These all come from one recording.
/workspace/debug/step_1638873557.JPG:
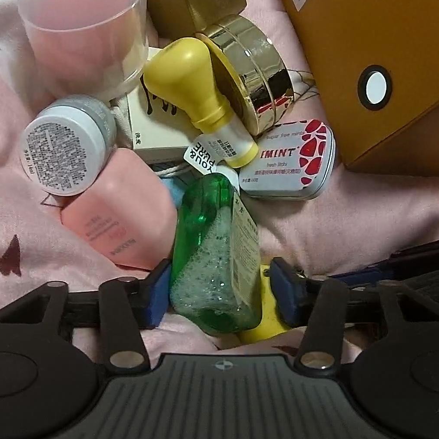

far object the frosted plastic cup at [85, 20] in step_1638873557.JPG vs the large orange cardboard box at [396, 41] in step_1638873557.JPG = large orange cardboard box
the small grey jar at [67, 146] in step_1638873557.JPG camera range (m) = 0.122
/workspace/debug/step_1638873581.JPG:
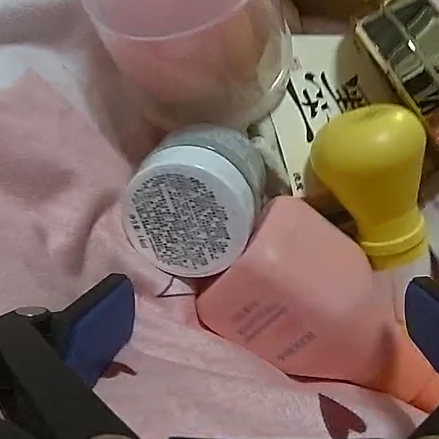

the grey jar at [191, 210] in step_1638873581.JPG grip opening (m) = 0.038
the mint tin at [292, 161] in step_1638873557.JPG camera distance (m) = 0.173
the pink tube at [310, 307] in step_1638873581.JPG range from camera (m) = 0.158
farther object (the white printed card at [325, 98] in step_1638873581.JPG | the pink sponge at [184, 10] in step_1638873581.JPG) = white printed card
